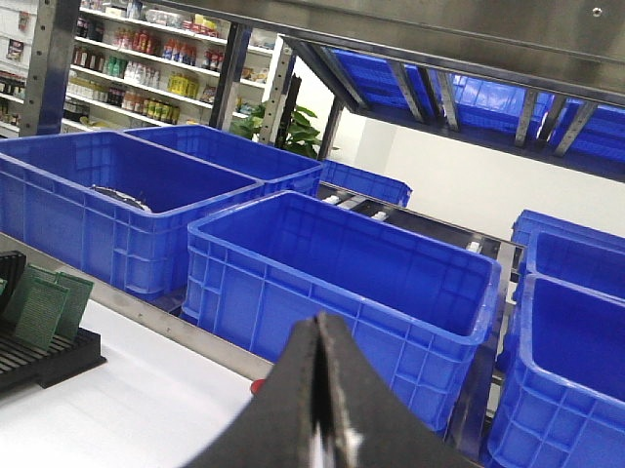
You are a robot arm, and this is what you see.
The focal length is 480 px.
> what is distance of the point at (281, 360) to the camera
About 3.6 inches.
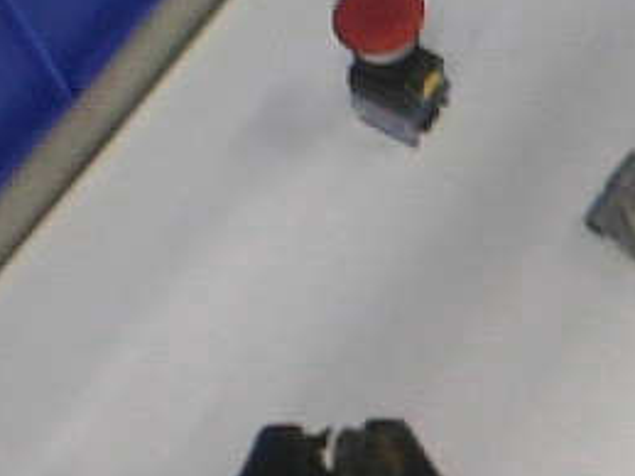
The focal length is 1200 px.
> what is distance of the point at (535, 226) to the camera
About 20.3 inches.
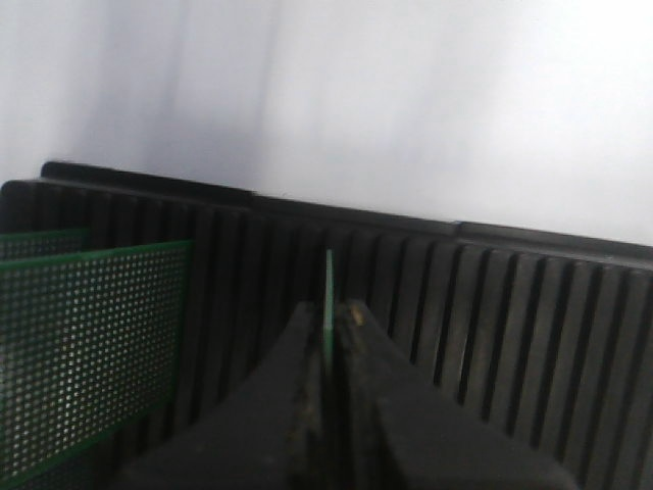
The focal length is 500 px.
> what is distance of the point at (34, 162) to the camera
About 8.7 inches.
